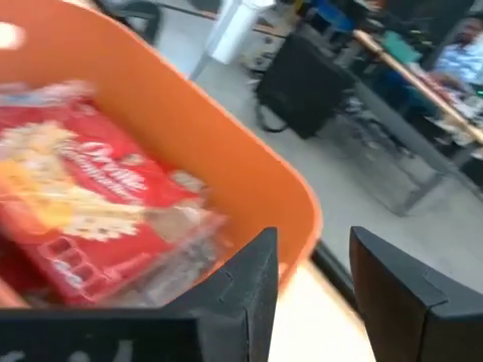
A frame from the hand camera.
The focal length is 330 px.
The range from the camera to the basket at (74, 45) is 273 mm.
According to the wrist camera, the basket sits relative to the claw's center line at 68 mm up.
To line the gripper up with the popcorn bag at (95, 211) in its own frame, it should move 134 mm left and 35 mm down.
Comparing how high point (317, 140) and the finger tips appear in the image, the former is higher.
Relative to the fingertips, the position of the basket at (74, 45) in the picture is higher.
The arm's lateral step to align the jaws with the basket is 190 mm left.
